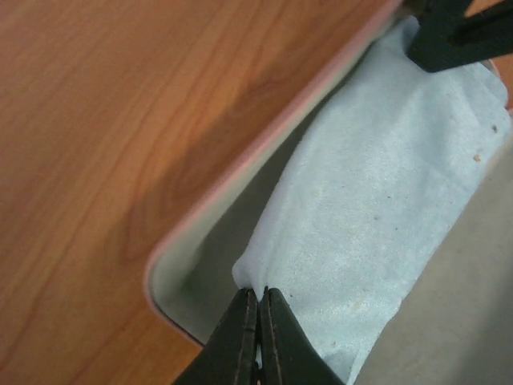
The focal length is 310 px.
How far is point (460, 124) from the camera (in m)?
0.12
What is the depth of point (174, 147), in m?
0.15
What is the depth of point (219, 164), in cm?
14.8
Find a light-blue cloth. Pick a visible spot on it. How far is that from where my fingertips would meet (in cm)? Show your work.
Where the fingertips would meet: pixel (258, 308), depth: about 9.5 cm
Light-blue cloth: pixel (387, 168), depth: about 12.2 cm
Ahead = object depth - fingertip depth = 12.2 - 9.5 = 2.7 cm
Right of the fingertips: about 5.1 cm
Down from the fingertips: about -4.5 cm
Distance = sqrt(ahead^2 + right^2 + down^2) = sqrt(2.7^2 + 5.1^2 + (-4.5)^2) = 7.3 cm
